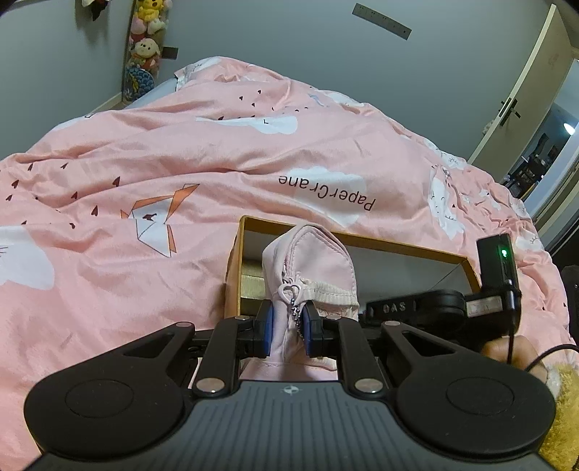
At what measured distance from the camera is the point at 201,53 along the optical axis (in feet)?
4.718

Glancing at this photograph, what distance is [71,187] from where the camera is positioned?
273mm

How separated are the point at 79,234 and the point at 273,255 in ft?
0.843

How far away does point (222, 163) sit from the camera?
391mm

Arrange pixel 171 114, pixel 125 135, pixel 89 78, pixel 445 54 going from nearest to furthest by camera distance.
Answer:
pixel 125 135
pixel 171 114
pixel 89 78
pixel 445 54

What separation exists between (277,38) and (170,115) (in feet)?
4.741

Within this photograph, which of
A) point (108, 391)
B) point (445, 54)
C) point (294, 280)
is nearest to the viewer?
point (108, 391)

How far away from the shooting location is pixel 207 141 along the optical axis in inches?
15.06

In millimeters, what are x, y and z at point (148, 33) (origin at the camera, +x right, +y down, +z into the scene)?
(-918, -1351, 1168)

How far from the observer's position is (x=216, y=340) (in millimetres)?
86

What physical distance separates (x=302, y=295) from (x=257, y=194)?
27.1 centimetres

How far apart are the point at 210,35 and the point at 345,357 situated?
6.455 feet

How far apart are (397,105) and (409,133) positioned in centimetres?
88.9

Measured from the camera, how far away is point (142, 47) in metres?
1.208

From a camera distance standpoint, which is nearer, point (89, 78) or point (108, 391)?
point (108, 391)

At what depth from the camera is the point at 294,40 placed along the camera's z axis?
137.7cm

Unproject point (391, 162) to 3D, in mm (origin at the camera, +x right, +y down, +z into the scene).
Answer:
(195, -153, 478)

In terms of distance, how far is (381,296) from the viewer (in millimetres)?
364

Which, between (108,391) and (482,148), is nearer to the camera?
(108,391)

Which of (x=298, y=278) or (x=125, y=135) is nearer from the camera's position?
(x=298, y=278)

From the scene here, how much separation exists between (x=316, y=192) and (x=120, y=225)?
0.994 ft

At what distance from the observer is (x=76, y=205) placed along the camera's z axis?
10.86 inches

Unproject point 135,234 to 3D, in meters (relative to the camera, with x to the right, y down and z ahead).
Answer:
(-0.181, -0.009, 0.279)
